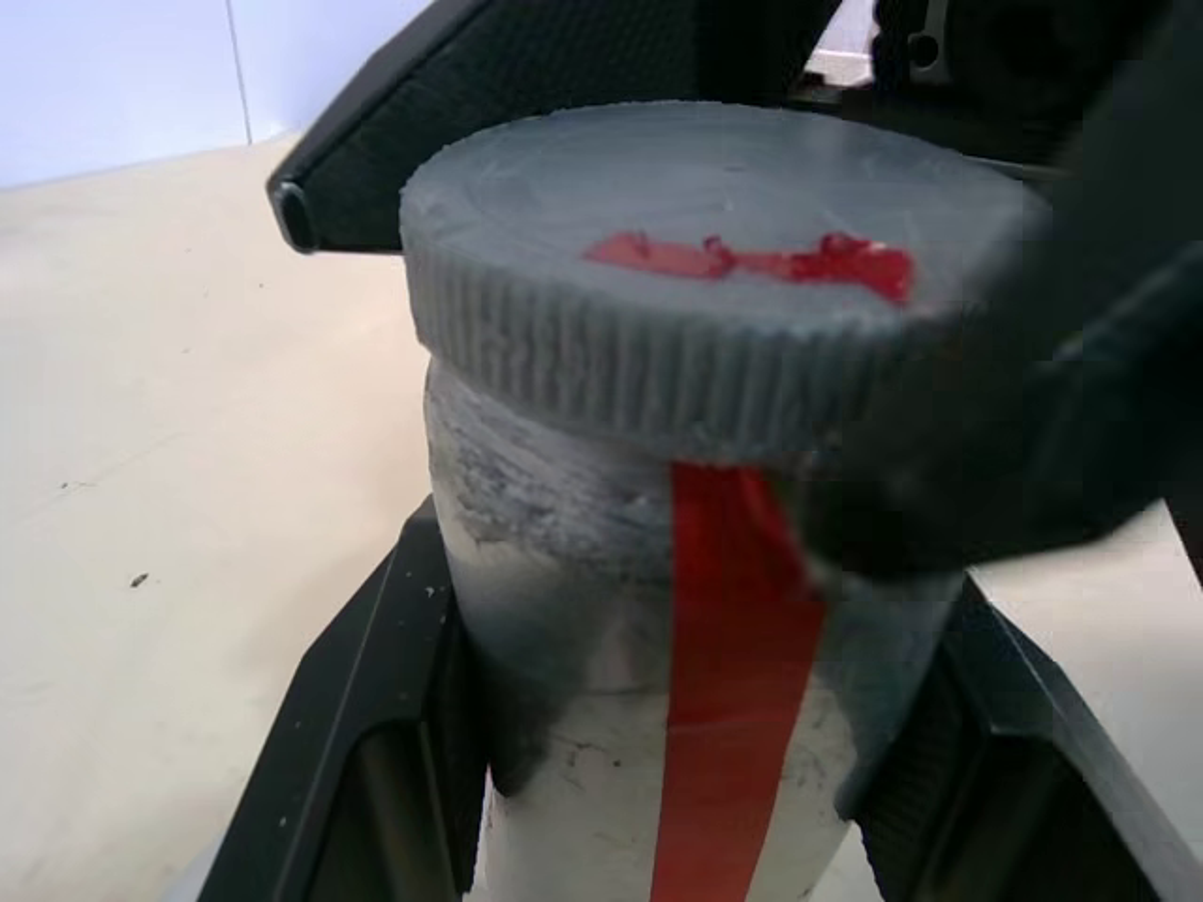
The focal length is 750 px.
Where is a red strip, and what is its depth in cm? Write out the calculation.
Location: (745, 600)
Edge pixels: (671, 683), (803, 690)
Size in pixels = √((803 - 671)² + (690 - 683)²) = 132 px
Actual size ≈ 1.0 cm
Depth = focal length · actual size / size in pixels = 750 · 1.0 / 132 = 5.7 cm
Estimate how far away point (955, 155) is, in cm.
6.8
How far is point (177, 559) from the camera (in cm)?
22.9
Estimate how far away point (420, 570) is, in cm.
6.9
